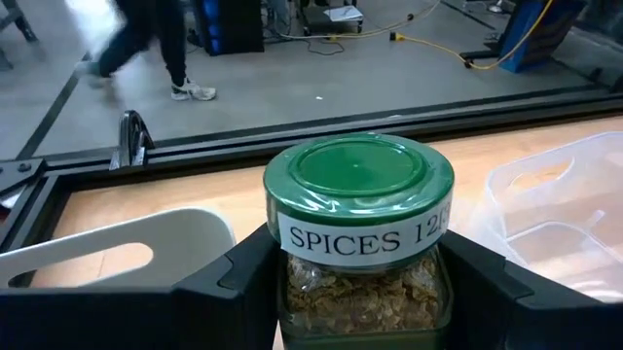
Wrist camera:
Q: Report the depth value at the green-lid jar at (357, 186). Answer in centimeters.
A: about 7.2 centimeters
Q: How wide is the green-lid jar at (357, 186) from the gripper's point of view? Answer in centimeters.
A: about 4.1 centimeters
